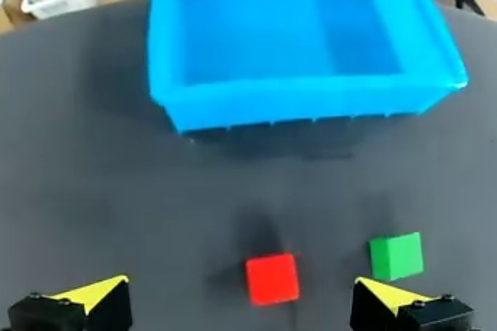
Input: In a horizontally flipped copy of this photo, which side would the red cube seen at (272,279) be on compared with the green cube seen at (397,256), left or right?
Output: right
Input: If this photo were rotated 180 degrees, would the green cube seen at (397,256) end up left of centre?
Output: yes
